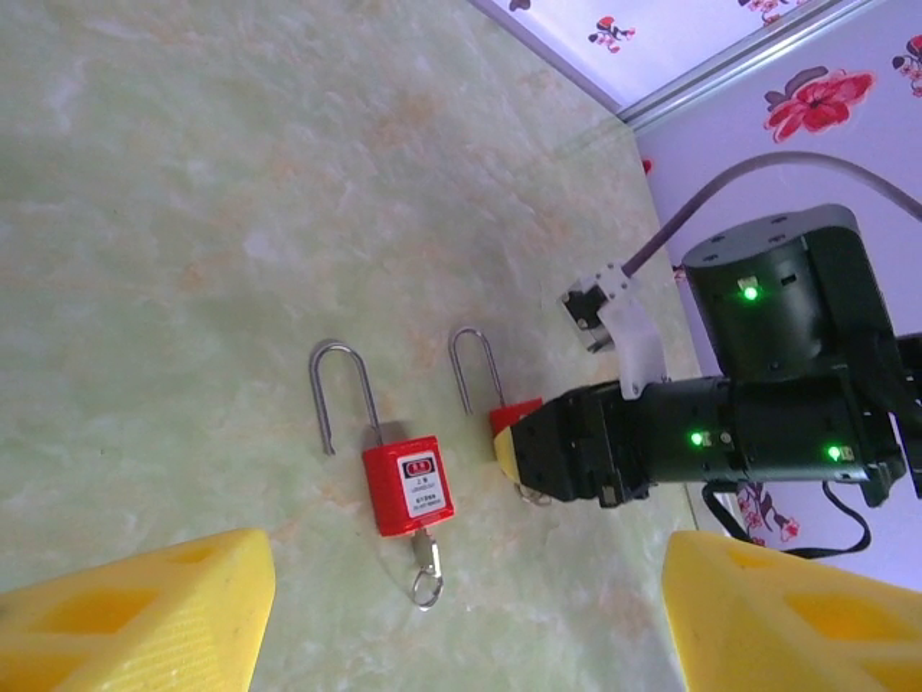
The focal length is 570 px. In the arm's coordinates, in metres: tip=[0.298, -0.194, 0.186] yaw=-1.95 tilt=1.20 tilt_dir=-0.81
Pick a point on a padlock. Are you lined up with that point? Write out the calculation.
Padlock: at (405, 472)
Where the gripper would land if lowered straight down: (110, 582)
Gap right in the image ≈ 0.116 m
Gap up in the image ≈ 0.062 m
Image right, in the arm's axes = (cos(yaw), sin(yaw)) = (cos(-1.95), sin(-1.95)) = (-0.370, -0.929)
Image up, in the arm's axes = (-sin(yaw), cos(yaw)) = (0.929, -0.370)
Move = gap right × image right + gap up × image up = 0.116 × (-0.370, -0.929) + 0.062 × (0.929, -0.370) = (0.015, -0.131) m
Goal = tip + move = (0.298, -0.194) + (0.015, -0.131) = (0.313, -0.325) m
Length of the move = √(0.015² + (-0.131)²) = 0.132 m
Lined up (within 0.02 m)? 0.132 ≥ 0.02, so no
